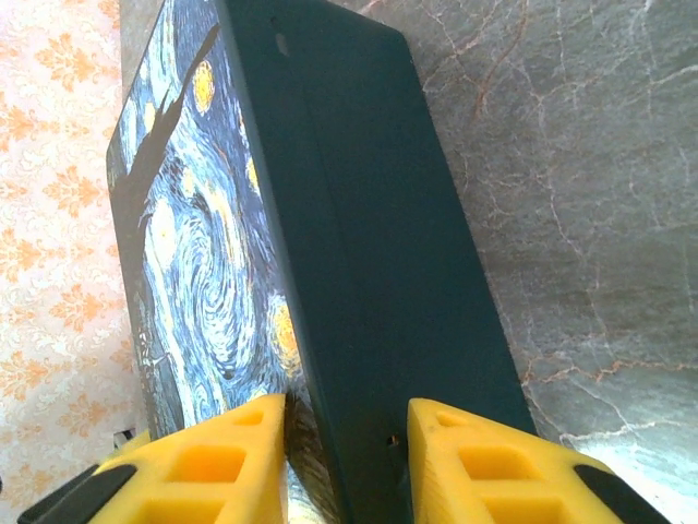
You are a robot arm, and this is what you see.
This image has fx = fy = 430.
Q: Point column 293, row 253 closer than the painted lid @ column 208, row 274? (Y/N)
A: Y
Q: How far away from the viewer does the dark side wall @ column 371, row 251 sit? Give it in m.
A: That's 0.104 m.
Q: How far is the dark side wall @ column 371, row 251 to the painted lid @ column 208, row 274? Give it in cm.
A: It's about 4.7 cm.
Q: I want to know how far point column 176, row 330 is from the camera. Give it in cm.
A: The depth is 14.5 cm.
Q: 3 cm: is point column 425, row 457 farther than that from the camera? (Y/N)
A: Y
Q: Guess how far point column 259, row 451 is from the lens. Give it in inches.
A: Roughly 2.7 in.
